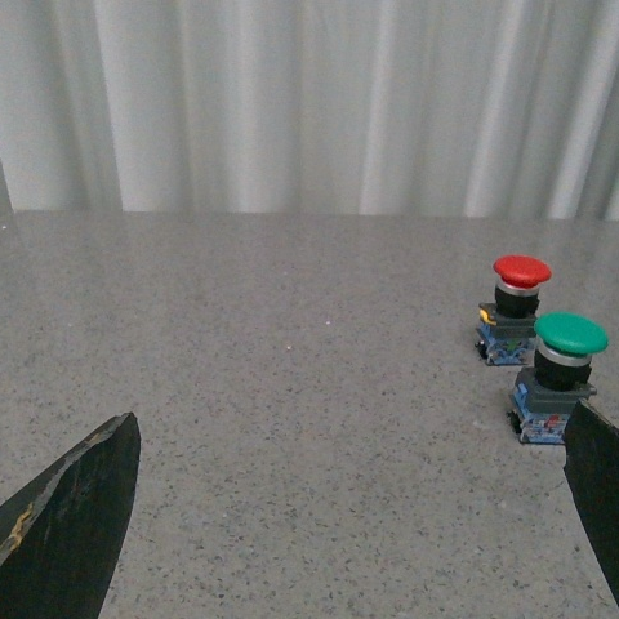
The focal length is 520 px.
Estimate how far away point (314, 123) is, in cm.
63.9
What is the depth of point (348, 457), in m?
0.296
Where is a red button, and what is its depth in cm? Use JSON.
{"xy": [521, 271], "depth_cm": 35.0}
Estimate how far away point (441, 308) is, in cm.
45.9
